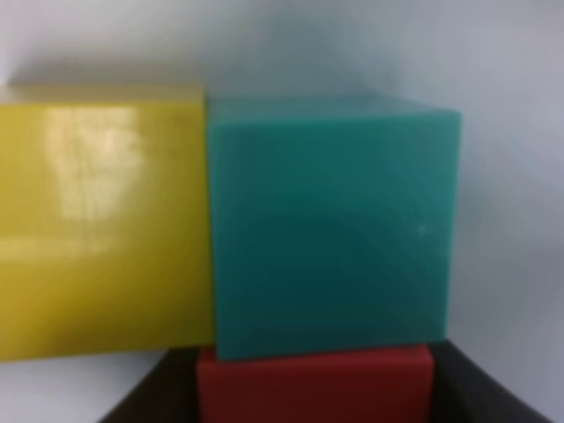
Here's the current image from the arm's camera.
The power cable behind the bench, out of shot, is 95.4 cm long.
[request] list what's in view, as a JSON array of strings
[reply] ["yellow block", "teal block", "red block", "black gripper fingers", "pale grey surface"]
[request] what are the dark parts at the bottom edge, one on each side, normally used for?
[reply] gripping objects
[request] what depth is the red block at pixel (314, 384) at
Give it in centimeters.
[reply] 9.6 centimeters.
[request] what depth is point (276, 78) at
Give it in centimeters.
[reply] 12.1 centimeters.
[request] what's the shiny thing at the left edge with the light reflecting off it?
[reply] a yellow block
[request] Give the depth of the yellow block at pixel (100, 226) relative to the camera. Give it in centimeters.
[reply] 8.7 centimeters.
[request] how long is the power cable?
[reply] 95.4 cm
